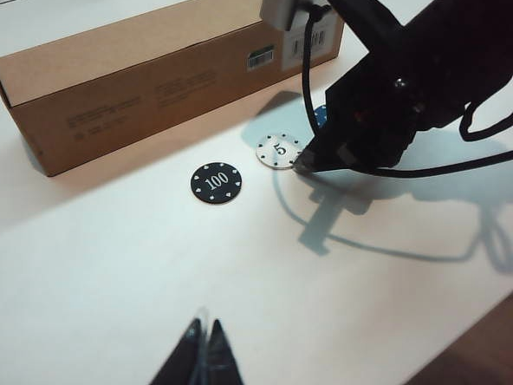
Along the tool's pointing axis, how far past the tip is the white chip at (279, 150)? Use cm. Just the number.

22.3

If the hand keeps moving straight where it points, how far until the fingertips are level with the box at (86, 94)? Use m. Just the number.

0.199

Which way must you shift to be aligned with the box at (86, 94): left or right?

left

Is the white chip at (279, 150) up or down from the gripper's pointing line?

down

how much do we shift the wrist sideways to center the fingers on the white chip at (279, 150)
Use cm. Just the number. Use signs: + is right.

+3.6

